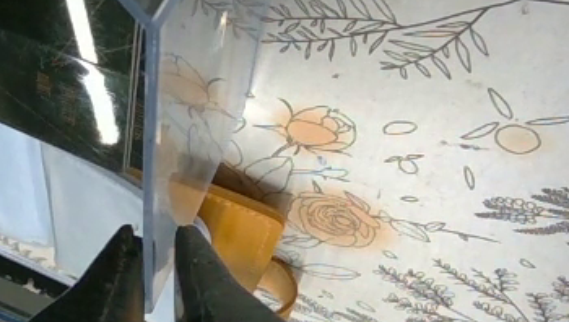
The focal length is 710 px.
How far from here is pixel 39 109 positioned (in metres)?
0.14

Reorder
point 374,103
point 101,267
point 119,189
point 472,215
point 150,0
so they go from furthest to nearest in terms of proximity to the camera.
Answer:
point 119,189
point 472,215
point 374,103
point 101,267
point 150,0

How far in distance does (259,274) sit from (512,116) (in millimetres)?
103

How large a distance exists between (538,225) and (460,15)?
68mm

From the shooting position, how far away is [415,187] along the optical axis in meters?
0.19

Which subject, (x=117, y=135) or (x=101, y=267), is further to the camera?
(x=117, y=135)

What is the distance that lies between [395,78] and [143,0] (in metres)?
0.09

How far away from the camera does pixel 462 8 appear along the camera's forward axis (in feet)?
0.47

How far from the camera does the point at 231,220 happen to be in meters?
0.21

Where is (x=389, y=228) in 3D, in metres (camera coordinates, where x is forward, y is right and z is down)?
(0.209, 0.029, 0.019)

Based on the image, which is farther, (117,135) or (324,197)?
(324,197)

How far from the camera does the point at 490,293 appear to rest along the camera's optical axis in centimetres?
21.8

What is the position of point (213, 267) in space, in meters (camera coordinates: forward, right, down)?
(0.118, -0.012, 0.018)

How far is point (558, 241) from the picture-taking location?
0.622ft

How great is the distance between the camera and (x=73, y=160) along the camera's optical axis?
0.21 metres

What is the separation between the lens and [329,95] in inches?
6.85

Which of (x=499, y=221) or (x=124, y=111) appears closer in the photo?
(x=124, y=111)

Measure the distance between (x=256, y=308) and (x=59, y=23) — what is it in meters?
0.07

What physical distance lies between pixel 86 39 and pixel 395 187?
98mm

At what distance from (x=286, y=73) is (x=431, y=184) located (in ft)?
0.16

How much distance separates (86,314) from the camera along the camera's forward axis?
0.09 m

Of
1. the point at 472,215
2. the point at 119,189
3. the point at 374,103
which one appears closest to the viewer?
the point at 374,103

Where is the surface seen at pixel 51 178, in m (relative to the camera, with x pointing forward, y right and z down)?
(0.229, -0.079, 0.006)
